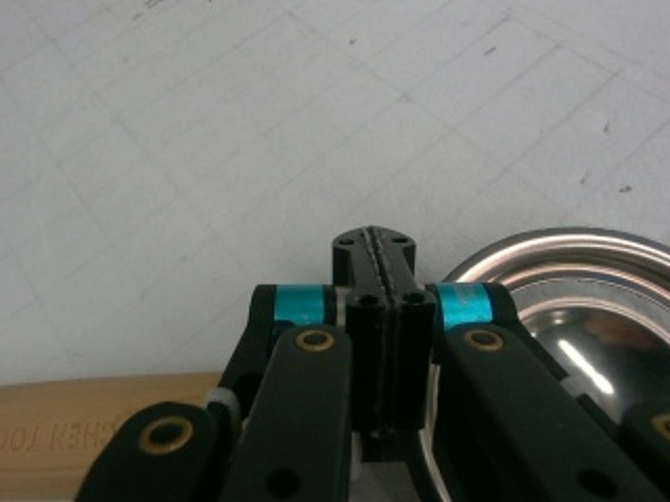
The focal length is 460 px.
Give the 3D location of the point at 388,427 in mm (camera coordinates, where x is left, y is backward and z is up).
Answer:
(-9, -79, -31)

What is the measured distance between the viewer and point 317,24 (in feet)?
0.514

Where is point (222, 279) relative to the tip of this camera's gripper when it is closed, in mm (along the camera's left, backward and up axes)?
(34, -4, -1)

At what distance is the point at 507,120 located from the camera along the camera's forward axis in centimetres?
13.0

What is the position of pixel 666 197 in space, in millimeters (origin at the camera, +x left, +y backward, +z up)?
(-82, -115, 13)

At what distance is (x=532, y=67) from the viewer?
13.8 centimetres

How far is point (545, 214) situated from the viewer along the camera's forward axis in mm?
116

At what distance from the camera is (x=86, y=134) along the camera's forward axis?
145 mm

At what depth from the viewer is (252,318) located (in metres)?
0.081

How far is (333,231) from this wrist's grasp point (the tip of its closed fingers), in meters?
0.015

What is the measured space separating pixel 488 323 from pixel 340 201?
0.058 meters

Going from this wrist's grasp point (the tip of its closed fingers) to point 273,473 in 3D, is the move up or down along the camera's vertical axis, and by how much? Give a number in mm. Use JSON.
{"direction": "down", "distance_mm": 16}

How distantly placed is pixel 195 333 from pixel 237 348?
39 millimetres

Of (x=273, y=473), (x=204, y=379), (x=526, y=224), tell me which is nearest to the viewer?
(x=273, y=473)

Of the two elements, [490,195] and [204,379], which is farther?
[490,195]

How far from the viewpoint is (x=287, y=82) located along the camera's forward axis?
14.5 cm

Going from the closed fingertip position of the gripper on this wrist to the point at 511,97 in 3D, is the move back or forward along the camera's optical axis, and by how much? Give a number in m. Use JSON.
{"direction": "forward", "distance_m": 0.021}

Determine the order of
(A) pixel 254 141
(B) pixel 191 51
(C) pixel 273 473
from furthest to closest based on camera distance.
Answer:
(B) pixel 191 51
(A) pixel 254 141
(C) pixel 273 473

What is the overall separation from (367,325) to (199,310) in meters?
0.055

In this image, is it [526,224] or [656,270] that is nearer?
[656,270]

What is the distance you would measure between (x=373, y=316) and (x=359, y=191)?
57mm

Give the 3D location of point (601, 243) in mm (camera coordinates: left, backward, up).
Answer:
(-53, -92, 1)

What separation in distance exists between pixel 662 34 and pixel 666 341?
104 mm

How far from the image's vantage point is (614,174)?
11.9 cm

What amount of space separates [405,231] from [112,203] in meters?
0.085

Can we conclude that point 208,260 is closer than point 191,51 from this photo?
Yes

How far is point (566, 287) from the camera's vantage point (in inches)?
3.69
